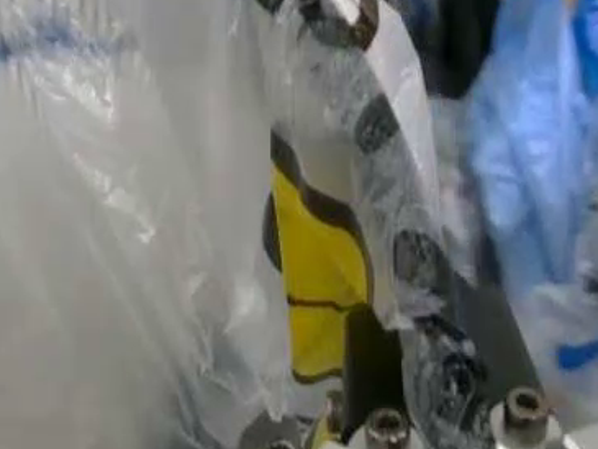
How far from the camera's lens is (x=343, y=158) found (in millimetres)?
103

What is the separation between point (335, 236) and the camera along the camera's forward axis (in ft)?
0.38

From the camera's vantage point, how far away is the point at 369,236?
0.11 meters

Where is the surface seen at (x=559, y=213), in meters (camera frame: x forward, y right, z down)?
(0.603, 0.309, -0.011)

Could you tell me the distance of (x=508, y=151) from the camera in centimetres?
62.5

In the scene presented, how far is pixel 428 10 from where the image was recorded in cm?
115.9

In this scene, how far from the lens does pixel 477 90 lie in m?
0.67

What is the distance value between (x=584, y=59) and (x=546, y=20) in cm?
6.0

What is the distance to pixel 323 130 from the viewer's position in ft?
0.34

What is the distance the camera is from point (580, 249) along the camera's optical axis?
1.791 feet

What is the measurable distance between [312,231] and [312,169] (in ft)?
0.04

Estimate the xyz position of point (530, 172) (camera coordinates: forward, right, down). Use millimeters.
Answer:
(615, 276, -47)

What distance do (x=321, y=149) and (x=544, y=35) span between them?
602 mm

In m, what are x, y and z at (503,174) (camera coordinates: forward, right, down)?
(0.626, 0.248, -0.046)

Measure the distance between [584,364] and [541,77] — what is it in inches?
10.60

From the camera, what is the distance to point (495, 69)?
2.190ft
